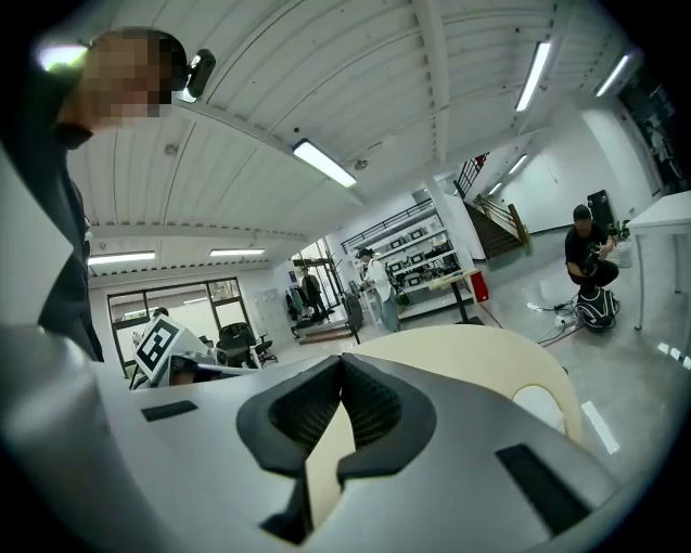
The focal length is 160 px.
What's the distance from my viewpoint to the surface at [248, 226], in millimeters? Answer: 3006 mm.
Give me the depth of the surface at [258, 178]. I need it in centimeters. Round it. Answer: 195 cm.
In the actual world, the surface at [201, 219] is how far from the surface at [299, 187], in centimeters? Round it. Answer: 178 cm.
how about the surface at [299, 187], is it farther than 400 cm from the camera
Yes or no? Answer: No.
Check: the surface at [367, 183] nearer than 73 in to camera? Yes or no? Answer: No.
